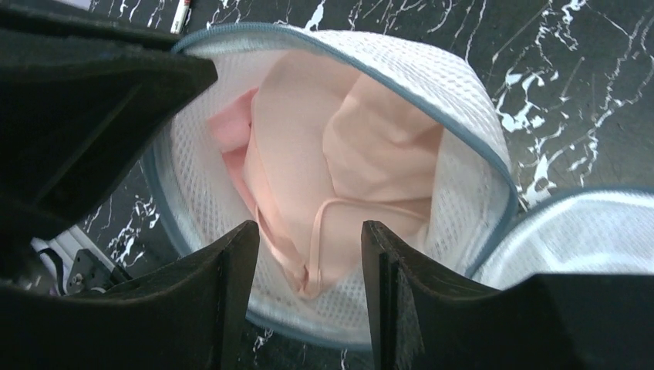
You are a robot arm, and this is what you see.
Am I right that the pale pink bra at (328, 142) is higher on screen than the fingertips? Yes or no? Yes.
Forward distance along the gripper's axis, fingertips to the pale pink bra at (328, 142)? 5.1cm.
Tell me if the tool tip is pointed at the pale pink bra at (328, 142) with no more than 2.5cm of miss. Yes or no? Yes.
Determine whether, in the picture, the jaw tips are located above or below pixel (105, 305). Above.
